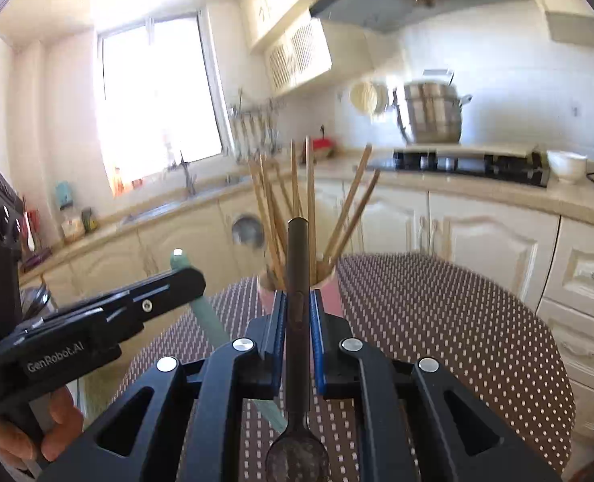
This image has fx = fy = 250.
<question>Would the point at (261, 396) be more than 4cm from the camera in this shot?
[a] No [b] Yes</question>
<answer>[b]</answer>
